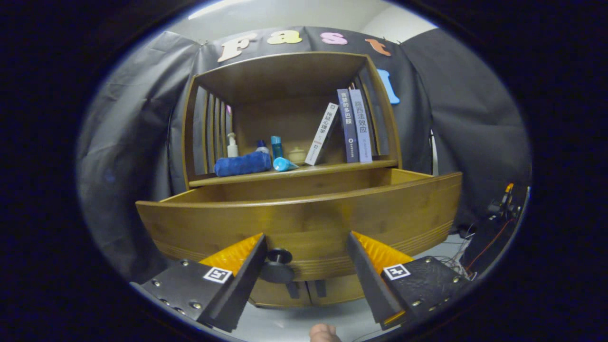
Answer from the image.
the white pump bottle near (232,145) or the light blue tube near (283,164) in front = light blue tube
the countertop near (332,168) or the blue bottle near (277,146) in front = countertop
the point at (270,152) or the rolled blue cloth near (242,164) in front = rolled blue cloth near (242,164)
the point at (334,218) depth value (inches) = 5.9
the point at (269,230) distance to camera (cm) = 15.1
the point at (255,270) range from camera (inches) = 3.8
